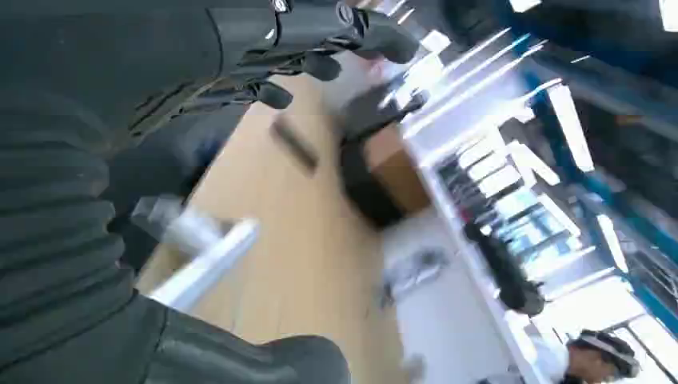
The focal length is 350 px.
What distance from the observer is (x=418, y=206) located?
1.07 metres

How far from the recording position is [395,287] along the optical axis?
861mm

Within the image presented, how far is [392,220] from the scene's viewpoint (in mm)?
1071
